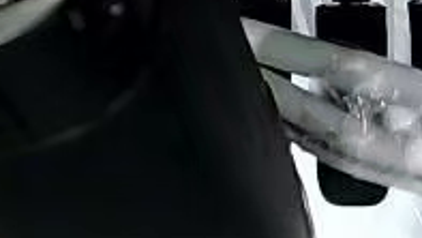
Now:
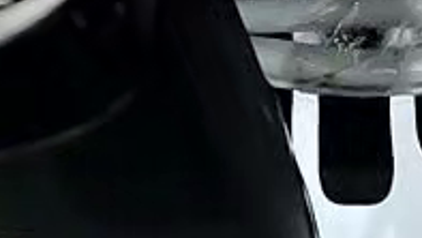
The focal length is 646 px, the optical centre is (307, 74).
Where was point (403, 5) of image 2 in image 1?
moved
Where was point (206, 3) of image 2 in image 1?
on the gripper
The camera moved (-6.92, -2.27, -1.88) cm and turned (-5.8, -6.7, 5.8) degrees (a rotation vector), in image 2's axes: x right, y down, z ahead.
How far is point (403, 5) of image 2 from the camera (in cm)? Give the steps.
Same point in image 1: it moved, so can't triangulate
Depth ~ 9.8 cm
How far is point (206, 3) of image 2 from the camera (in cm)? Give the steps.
Same point in image 1: it moves with the camera, so can't triangulate
Depth ~ 6.2 cm
